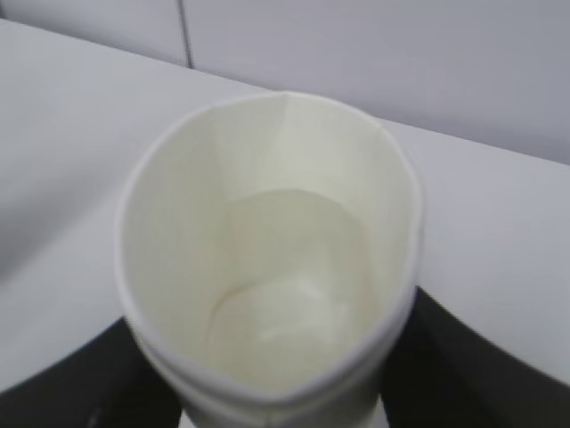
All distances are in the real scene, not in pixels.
Determine the distance from the spot at pixel x=508, y=277 to the spot at pixel x=499, y=277. -> about 0.5 centimeters
Please compare the spot at pixel x=499, y=277 and the spot at pixel x=515, y=14 and say which is nearer to the camera. -> the spot at pixel x=499, y=277
What depth does the camera see the spot at pixel x=359, y=87 at? -> about 36.6 centimeters
